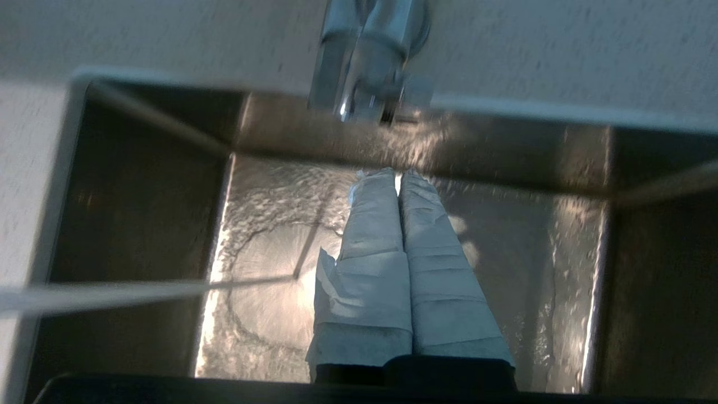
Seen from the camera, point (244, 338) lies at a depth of 48.4 cm.
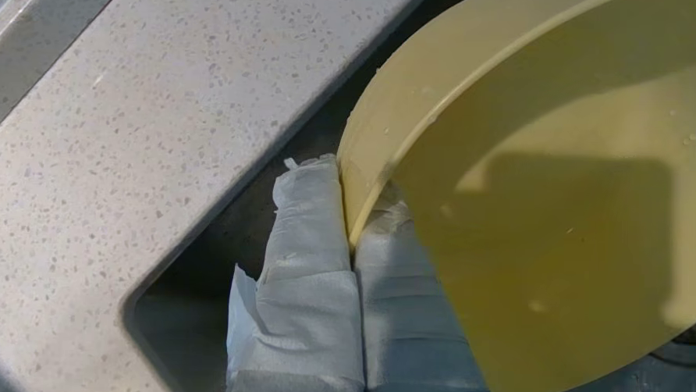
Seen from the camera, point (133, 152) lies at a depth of 28.4 cm.
